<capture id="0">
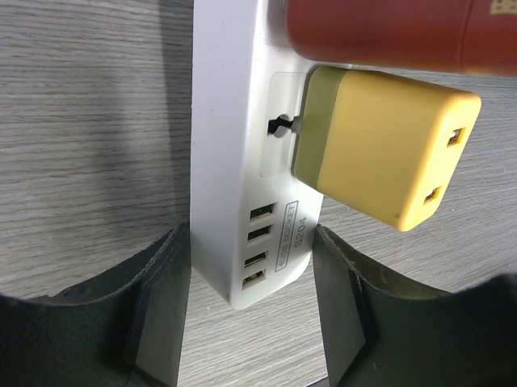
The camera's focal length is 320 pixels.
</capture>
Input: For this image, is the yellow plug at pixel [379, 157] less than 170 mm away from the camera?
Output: yes
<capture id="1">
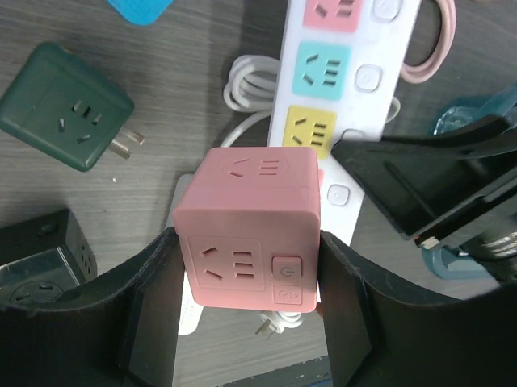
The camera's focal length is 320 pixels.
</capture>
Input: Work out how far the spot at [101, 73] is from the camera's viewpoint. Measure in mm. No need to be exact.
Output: Looks like 229 mm.
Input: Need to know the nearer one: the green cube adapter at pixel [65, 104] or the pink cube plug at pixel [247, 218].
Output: The pink cube plug is closer to the camera.
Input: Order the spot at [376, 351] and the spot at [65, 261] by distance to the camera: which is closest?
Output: The spot at [376, 351].
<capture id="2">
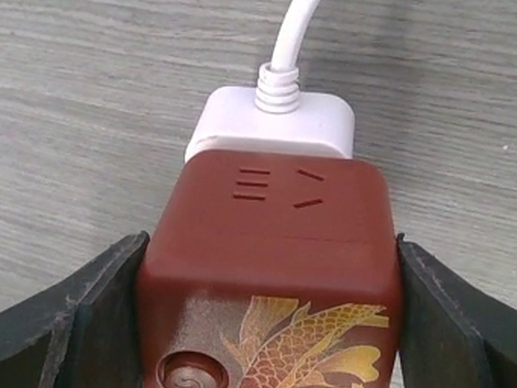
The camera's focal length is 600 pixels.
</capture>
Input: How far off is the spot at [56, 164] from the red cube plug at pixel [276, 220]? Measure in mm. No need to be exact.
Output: Approximately 190 mm.
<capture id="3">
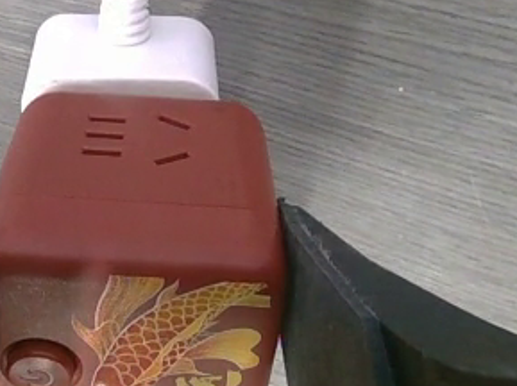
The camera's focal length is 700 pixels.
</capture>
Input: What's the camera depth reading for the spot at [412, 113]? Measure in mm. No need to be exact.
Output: Maybe 225 mm.
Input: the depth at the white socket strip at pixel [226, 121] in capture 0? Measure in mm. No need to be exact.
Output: 98 mm from the camera.
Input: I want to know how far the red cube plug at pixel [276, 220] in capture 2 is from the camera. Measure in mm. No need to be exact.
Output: Maybe 134 mm.
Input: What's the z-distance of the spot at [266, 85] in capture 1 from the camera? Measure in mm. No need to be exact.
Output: It's 259 mm away.
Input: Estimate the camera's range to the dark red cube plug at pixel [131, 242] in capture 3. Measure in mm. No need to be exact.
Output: 121 mm.
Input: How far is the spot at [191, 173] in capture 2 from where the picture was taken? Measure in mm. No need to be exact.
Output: 150 mm or so.
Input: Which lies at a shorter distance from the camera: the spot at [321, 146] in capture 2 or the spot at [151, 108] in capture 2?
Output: The spot at [321, 146] in capture 2 is closer.
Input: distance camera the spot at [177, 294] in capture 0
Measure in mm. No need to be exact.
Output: 115 mm from the camera.
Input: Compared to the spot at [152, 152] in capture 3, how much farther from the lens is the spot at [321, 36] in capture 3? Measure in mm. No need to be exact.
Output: The gap is 84 mm.
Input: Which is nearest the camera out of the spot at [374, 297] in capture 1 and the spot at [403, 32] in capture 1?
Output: Going with the spot at [374, 297] in capture 1.
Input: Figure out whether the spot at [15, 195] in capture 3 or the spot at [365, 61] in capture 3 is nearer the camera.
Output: That would be the spot at [15, 195] in capture 3.
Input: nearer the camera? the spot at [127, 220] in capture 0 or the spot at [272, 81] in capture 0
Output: The spot at [272, 81] in capture 0 is nearer the lens.
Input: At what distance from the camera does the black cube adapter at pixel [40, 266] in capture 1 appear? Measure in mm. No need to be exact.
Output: About 206 mm.
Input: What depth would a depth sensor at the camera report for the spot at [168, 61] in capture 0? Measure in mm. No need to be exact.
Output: 134 mm from the camera.
